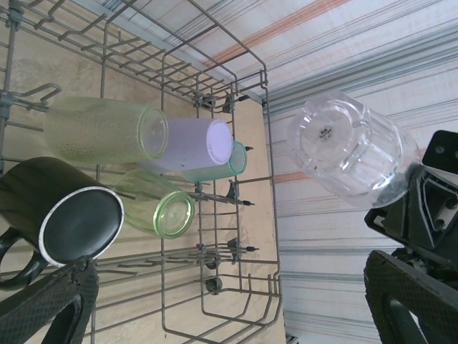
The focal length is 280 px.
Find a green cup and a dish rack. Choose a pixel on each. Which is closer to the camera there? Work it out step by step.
Green cup: at (159, 209), depth ≈ 33.6 cm
Dish rack: at (94, 35), depth ≈ 43.8 cm
Depths: 33.6 < 43.8
Closer: green cup
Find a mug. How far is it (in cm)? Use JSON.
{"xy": [56, 208], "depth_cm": 22.8}
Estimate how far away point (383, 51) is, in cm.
69.8
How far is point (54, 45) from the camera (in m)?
0.383
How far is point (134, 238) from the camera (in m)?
0.434
